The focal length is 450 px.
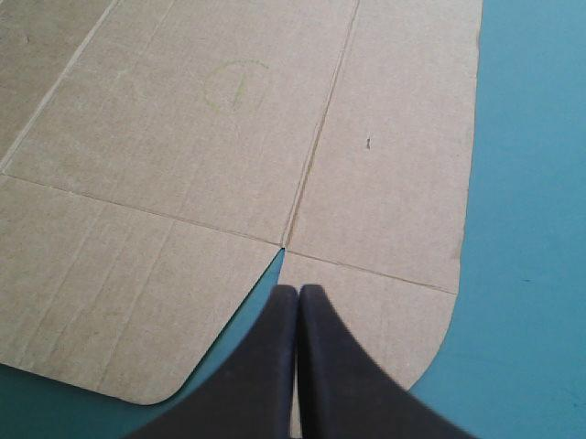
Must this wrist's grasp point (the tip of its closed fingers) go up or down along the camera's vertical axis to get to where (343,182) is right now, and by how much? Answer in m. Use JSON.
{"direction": "up", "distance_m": 0.042}

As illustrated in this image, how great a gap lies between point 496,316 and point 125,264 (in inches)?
7.72

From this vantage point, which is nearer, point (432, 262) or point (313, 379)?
point (313, 379)

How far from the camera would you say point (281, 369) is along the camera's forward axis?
3.10 inches

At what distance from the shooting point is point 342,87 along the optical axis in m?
0.314

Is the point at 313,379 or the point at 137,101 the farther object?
the point at 137,101

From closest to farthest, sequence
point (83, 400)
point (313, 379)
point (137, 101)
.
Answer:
point (313, 379)
point (83, 400)
point (137, 101)

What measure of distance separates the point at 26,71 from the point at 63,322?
0.180 metres

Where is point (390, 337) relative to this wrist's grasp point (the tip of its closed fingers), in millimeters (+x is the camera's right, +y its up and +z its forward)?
(48, -38, 105)

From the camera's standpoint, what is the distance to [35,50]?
0.317m

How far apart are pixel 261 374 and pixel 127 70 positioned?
0.928 feet

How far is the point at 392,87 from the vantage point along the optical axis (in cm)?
31.5

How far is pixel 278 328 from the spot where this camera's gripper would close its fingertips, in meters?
0.030

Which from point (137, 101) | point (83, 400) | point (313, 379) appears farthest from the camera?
point (137, 101)

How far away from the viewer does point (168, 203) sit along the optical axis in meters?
0.262

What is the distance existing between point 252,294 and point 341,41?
0.675 ft

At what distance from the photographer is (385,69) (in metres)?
0.325

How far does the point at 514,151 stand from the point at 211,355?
0.716ft

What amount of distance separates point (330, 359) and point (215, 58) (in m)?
0.276

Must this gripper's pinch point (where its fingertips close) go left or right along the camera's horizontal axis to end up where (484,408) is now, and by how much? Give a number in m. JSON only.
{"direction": "right", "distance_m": 0.090}

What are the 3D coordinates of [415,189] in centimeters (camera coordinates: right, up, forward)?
(7.4, 0.5, 27.1)

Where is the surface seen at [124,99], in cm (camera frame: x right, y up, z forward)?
(-11.0, 6.5, 29.9)

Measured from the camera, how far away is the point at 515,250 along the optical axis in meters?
0.255

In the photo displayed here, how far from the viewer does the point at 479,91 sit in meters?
0.312

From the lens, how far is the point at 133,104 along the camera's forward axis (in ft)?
0.972

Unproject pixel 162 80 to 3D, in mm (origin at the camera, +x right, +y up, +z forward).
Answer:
(-88, 80, 308)
